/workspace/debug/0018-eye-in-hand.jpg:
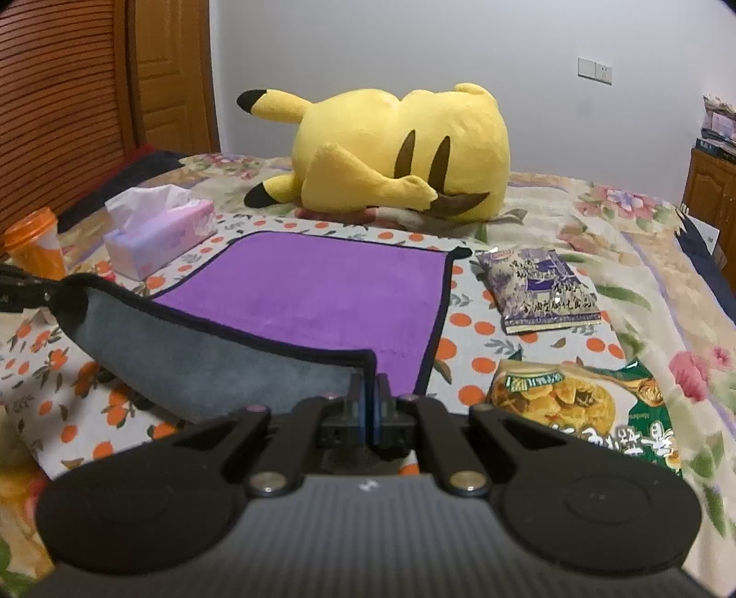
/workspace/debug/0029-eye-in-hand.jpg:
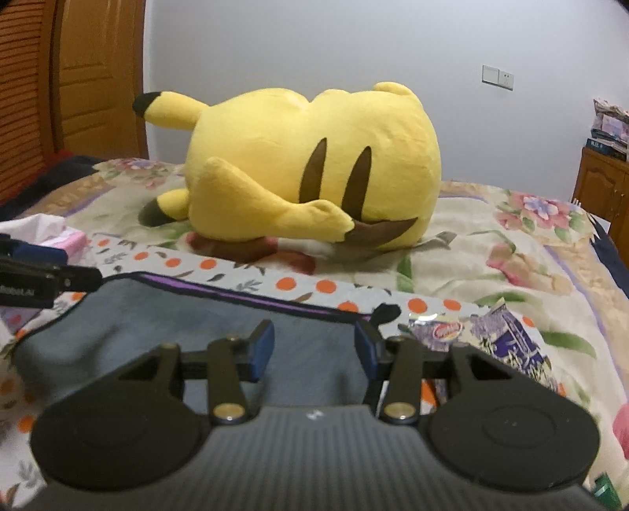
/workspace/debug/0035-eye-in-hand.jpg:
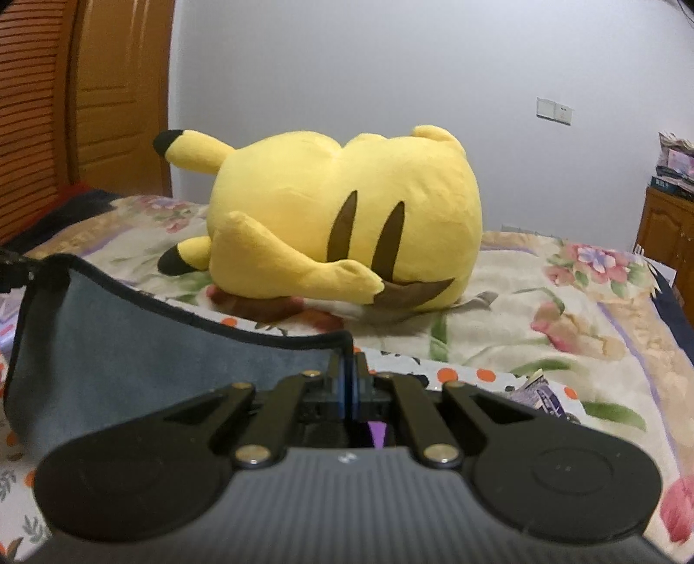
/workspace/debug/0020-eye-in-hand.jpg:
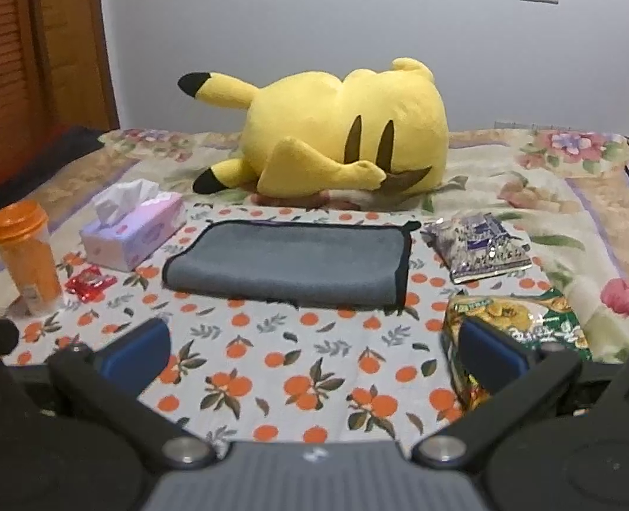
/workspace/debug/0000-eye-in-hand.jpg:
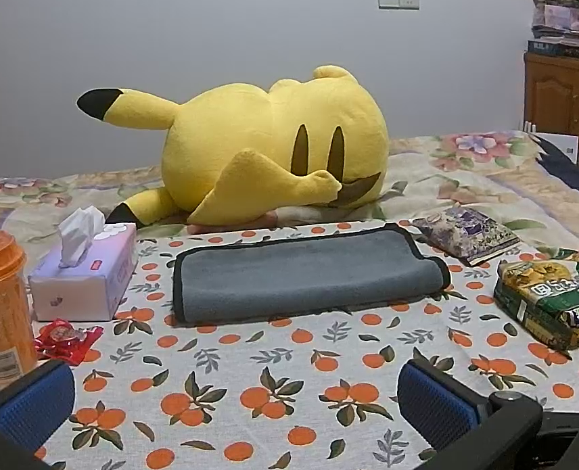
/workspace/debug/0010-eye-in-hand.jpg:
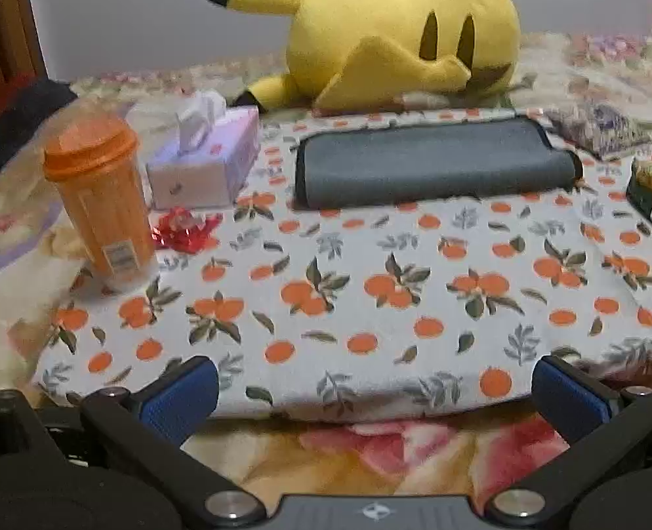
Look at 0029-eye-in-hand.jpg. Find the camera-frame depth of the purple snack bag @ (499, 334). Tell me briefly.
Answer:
Estimated at 19.7 centimeters.
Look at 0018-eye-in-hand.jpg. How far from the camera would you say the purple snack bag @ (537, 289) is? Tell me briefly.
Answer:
Approximately 30.7 centimeters.
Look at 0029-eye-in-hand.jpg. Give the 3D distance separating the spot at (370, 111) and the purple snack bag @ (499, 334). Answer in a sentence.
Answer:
It comes to 29.4 centimeters.
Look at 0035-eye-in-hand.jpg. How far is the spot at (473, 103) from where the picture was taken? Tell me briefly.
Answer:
113.6 centimeters, roughly.
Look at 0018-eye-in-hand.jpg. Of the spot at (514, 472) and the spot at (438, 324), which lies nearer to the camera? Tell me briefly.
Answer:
the spot at (514, 472)
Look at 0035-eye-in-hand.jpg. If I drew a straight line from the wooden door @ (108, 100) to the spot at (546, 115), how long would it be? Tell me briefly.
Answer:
Close to 203.1 centimeters.
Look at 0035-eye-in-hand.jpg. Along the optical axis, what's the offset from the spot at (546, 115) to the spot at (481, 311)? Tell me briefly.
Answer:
Looks like -63.2 centimeters.
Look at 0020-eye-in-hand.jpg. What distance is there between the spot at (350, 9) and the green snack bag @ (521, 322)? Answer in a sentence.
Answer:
It's about 157.5 centimeters.
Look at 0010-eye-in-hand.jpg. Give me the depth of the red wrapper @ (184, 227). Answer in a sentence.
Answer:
The camera is 45.2 centimeters from the red wrapper @ (184, 227).
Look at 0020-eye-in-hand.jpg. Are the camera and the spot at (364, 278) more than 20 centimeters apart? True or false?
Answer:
True.
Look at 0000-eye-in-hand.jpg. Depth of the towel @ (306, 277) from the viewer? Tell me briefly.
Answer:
Close to 57.3 centimeters.
